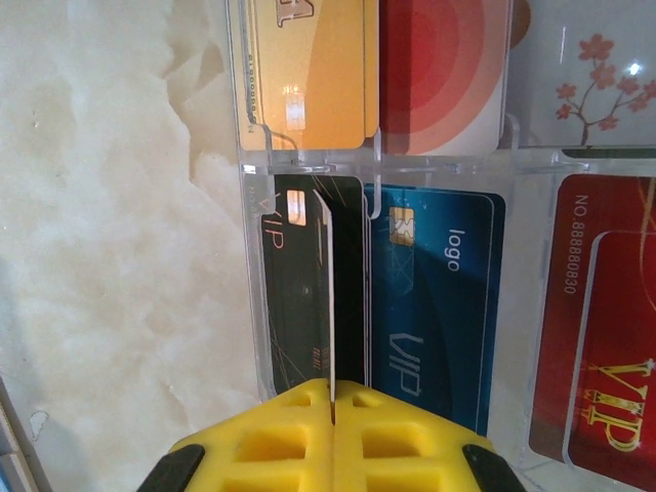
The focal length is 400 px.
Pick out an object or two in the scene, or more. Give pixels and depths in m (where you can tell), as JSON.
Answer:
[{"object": "white blossom-print card", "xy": [595, 82], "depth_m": 0.092}, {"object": "dark blue card", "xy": [436, 308], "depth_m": 0.114}, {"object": "clear plastic compartment tray", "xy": [257, 277]}, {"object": "gold card", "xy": [308, 72], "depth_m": 0.116}, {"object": "thin grey card", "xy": [331, 297]}, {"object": "black card", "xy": [290, 308], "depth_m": 0.139}]

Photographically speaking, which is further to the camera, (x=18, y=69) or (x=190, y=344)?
(x=190, y=344)

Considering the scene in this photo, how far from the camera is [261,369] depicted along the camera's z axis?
16.8cm

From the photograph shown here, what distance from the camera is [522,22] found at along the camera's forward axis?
0.093 m

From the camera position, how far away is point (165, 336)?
0.502ft

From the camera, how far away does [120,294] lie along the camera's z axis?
0.144 m

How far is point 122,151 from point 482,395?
136mm

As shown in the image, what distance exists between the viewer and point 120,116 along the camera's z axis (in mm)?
131

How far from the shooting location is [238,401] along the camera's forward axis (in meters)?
0.169

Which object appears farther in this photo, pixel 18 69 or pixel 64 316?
pixel 64 316

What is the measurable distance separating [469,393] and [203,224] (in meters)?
0.105

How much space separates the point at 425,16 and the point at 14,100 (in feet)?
0.401

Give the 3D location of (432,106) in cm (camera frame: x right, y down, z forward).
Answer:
(2.7, -3.7, 10.4)

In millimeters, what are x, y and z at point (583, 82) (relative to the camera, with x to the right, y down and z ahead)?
(60, -39, 93)

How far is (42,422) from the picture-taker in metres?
0.146

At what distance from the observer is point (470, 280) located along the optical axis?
107mm

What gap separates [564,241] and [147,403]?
0.512 ft

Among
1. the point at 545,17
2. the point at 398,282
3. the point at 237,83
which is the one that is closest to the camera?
the point at 545,17
